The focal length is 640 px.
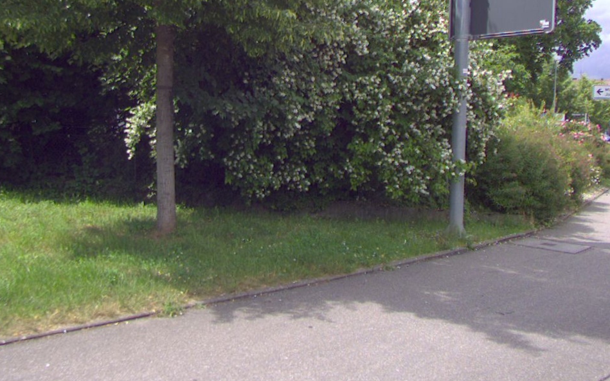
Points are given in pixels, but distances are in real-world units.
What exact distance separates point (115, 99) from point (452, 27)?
5.95 m

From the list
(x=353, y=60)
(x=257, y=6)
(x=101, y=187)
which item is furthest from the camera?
(x=101, y=187)

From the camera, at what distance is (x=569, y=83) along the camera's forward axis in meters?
69.4

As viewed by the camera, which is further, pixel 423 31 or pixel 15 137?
pixel 15 137

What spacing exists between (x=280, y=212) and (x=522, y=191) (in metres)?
3.82

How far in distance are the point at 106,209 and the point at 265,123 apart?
9.16 feet

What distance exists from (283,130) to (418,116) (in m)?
2.04

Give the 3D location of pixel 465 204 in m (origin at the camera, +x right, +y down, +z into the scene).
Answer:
(2.54, 0.20, 10.92)

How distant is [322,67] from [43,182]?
547cm

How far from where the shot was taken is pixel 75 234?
22.6 ft

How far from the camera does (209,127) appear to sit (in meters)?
10.2

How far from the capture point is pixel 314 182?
1100cm

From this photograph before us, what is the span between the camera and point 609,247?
30.5 ft

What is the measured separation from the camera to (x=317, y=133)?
10245 millimetres

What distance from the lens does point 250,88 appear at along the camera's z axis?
8.17m

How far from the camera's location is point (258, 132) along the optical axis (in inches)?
332

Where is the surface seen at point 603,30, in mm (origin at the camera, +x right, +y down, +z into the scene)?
(25581, -13569, 59647)

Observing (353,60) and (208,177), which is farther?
(208,177)

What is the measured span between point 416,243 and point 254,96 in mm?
2618

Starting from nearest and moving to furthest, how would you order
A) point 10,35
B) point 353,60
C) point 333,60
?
point 10,35
point 333,60
point 353,60

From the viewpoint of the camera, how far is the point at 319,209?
10.9 metres

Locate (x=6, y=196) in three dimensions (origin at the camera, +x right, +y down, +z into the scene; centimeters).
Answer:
(-467, 13, 948)

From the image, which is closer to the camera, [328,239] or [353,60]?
[328,239]
